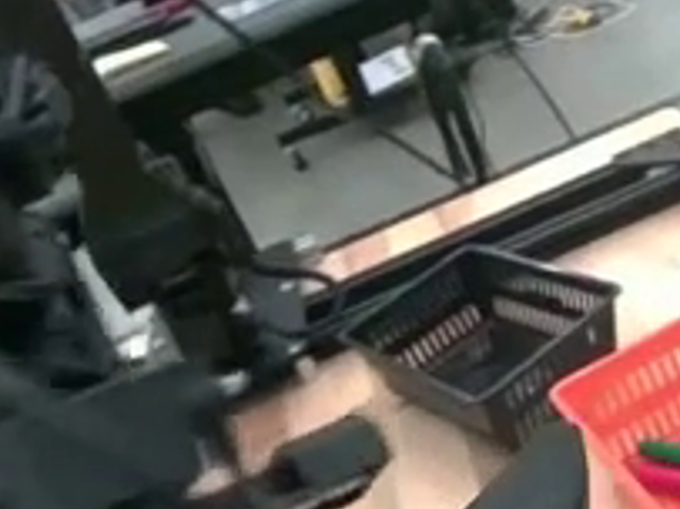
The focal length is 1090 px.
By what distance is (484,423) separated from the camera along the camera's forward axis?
0.585m

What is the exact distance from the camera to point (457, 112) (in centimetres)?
159.5

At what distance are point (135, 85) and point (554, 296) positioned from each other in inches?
25.61

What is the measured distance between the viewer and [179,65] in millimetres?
1177

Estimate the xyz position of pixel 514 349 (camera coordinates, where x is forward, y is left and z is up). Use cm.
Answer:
(69.0, -11.3, -6.1)

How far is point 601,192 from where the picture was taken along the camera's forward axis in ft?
2.632

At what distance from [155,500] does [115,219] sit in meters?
0.420

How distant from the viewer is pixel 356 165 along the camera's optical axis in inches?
137.07

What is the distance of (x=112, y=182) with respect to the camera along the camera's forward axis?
2.336ft

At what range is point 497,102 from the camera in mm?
3630

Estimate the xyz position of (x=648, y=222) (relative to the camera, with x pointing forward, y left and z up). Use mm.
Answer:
(754, -220, 23)

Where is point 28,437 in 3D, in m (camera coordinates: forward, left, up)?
(0.307, 0.081, -0.049)

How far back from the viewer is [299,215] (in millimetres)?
3296

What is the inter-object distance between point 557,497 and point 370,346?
0.610 meters

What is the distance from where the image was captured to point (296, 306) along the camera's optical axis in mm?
806

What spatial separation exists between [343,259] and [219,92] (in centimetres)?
37.4
